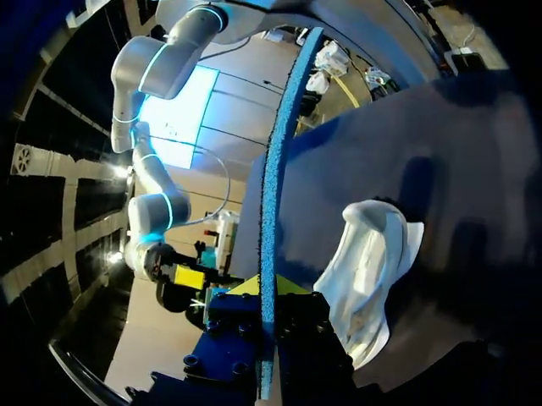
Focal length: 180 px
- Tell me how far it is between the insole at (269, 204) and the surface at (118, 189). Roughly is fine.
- 5.3 metres
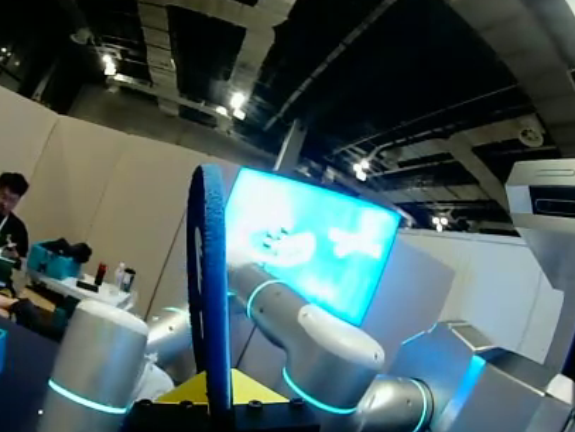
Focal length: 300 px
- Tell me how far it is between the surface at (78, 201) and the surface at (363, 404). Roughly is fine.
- 2.5 metres
